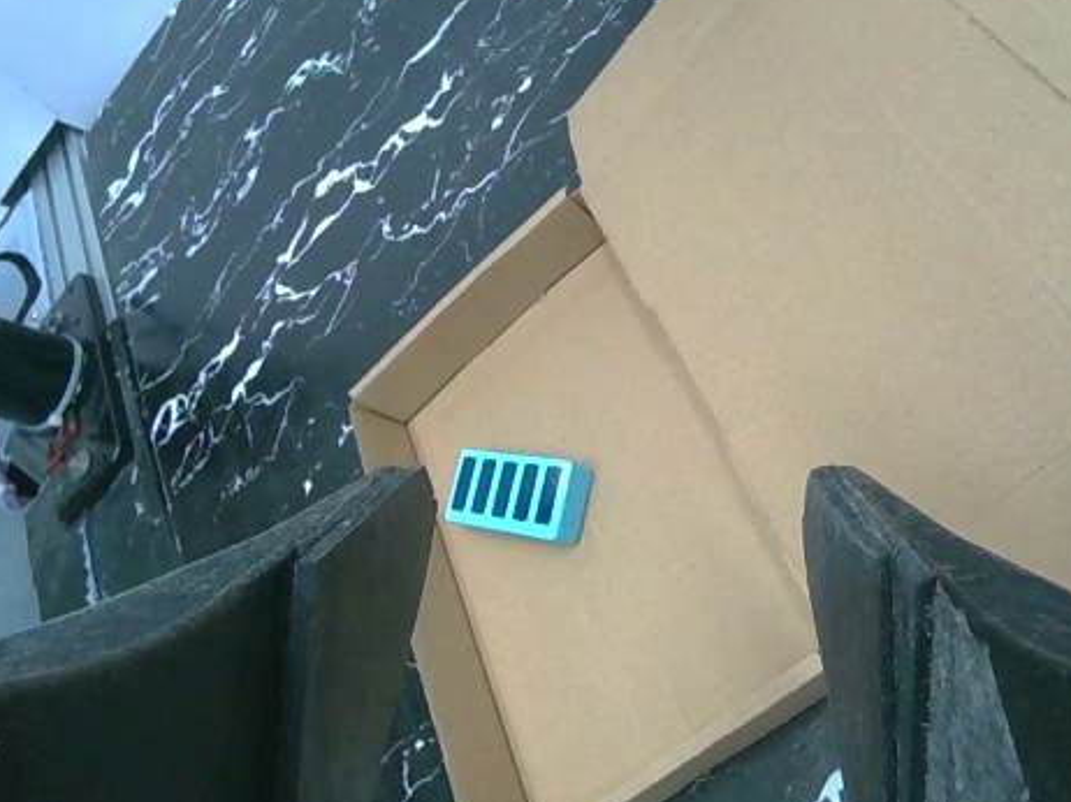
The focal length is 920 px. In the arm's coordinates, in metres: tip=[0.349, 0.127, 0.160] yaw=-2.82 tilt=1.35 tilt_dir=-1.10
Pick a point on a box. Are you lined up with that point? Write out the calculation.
Box: pixel (940, 216)
Going straight down, the gripper lands at: (903, 612)
Gap right in the picture ≈ 0.038 m
Gap up in the picture ≈ 0.091 m
Picture right, in the arm's axes = (cos(yaw), sin(yaw)) = (cos(-2.82), sin(-2.82)) = (-0.949, -0.316)
Picture up, in the arm's axes = (-sin(yaw), cos(yaw)) = (0.316, -0.949)
Move = gap right · picture right + gap up · picture up = 0.038 · (-0.949, -0.316) + 0.091 · (0.316, -0.949) = (-0.007, -0.098) m
Target = tip + move = (0.349, 0.127) + (-0.007, -0.098) = (0.342, 0.029) m
Length of the move = √((-0.007)² + (-0.098)²) = 0.098 m
Lined up (within 0.02 m)? 0.098 ≥ 0.02, so no
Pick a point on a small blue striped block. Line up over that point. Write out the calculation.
Small blue striped block: pixel (515, 494)
Going straight down, the gripper lands at: (903, 612)
Gap right in the picture ≈ -0.136 m
Gap up in the picture ≈ 0.055 m
Picture right, in the arm's axes = (cos(yaw), sin(yaw)) = (cos(-2.82), sin(-2.82)) = (-0.949, -0.316)
Picture up, in the arm's axes = (-sin(yaw), cos(yaw)) = (0.316, -0.949)
Move = gap right · picture right + gap up · picture up = -0.136 · (-0.949, -0.316) + 0.055 · (0.316, -0.949) = (0.146, -0.009) m
Target = tip + move = (0.349, 0.127) + (0.146, -0.009) = (0.495, 0.118) m
Length of the move = √(0.146² + (-0.009)²) = 0.146 m
Already lined up (within 0.02 m)? 0.146 ≥ 0.02, so no
